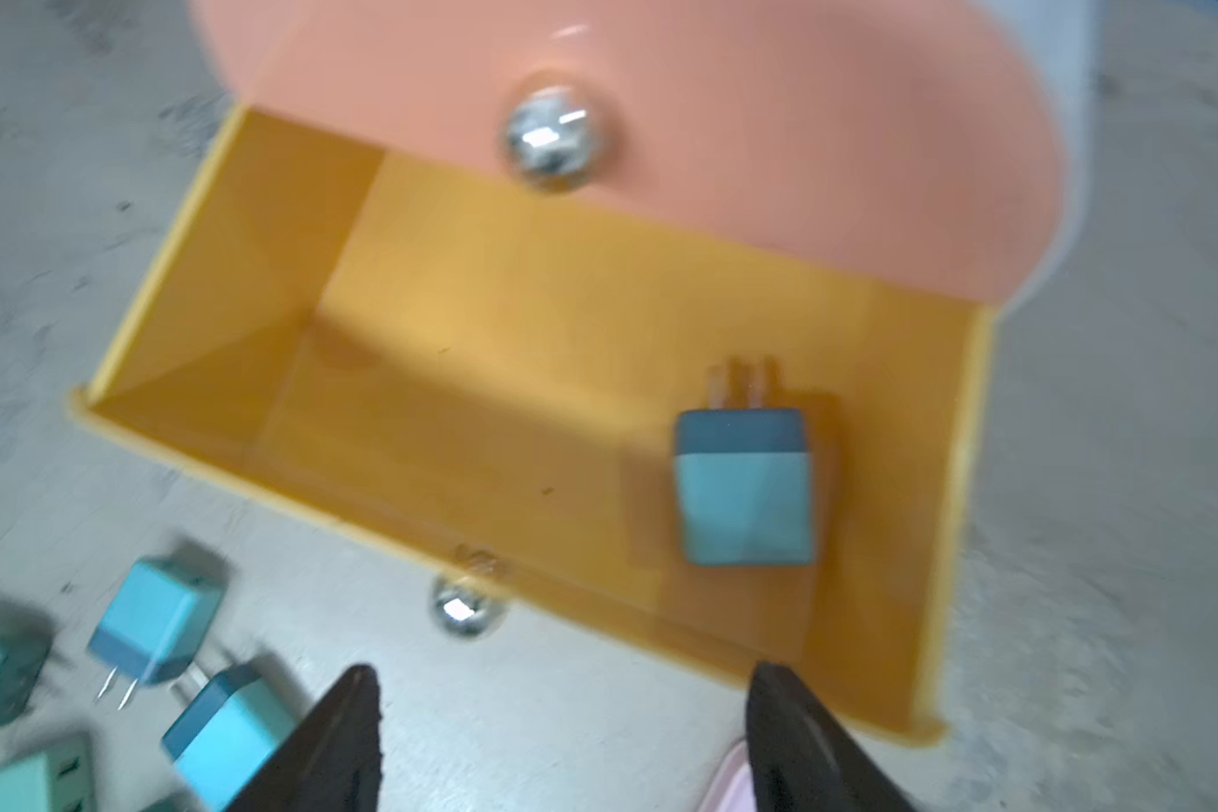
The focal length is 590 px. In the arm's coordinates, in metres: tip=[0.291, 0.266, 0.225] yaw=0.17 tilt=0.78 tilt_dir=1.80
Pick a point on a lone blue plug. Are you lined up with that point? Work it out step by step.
Lone blue plug: pixel (746, 494)
Spot straight below the gripper: (594, 619)
Gap right in the picture ≈ 0.051 m
Gap up in the picture ≈ 0.042 m
Picture right, in the arm's axes = (cos(yaw), sin(yaw)) = (cos(0.17), sin(0.17)) = (0.986, 0.169)
Picture up, in the arm's axes = (-sin(yaw), cos(yaw)) = (-0.169, 0.986)
Move = gap right * picture right + gap up * picture up = 0.051 * (0.986, 0.169) + 0.042 * (-0.169, 0.986) = (0.043, 0.050) m
Goal = tip + move = (0.291, 0.266) + (0.043, 0.050) = (0.334, 0.316) m
Length of the move = sqrt(0.043^2 + 0.050^2) = 0.066 m
Lined up (within 0.02 m)? 0.066 >= 0.02, so no
